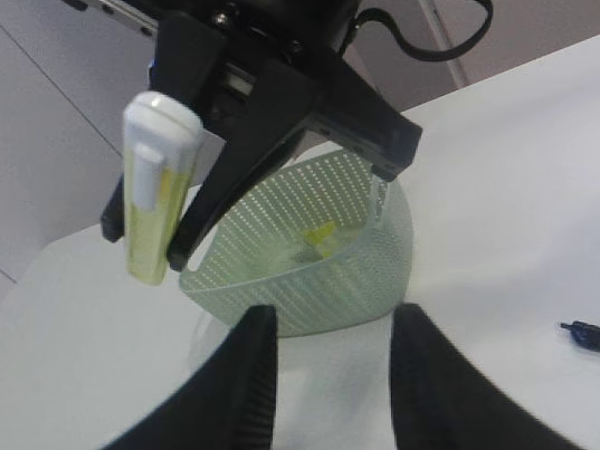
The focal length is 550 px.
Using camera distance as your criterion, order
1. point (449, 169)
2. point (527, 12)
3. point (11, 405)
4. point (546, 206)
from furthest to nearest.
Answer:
1. point (527, 12)
2. point (11, 405)
3. point (449, 169)
4. point (546, 206)

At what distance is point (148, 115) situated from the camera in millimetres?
164

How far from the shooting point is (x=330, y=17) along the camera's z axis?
0.233 m

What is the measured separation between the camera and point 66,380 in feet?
2.248

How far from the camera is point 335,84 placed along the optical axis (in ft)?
0.679

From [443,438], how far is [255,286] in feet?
1.244

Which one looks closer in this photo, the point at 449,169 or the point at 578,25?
the point at 449,169

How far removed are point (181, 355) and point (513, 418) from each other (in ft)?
1.809

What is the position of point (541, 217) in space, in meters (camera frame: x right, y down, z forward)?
(0.200, -0.006, 0.449)

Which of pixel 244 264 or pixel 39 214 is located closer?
pixel 244 264

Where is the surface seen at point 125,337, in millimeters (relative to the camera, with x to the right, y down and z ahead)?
(-208, 135, 680)

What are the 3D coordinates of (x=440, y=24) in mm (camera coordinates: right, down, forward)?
(341, -488, 1304)

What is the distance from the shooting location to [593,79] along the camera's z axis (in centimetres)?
53.5

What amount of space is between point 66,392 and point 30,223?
18.91 inches

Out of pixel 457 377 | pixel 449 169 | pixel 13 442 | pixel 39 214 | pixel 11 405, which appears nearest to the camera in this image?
pixel 457 377

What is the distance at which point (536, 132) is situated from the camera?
527mm

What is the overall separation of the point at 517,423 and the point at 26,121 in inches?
45.74

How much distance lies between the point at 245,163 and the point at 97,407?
50.3cm

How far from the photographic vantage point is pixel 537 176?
484 millimetres

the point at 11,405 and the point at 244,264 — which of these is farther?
the point at 11,405

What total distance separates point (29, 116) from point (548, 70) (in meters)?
0.933

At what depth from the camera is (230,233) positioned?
23.10 inches

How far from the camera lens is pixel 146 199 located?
184 mm
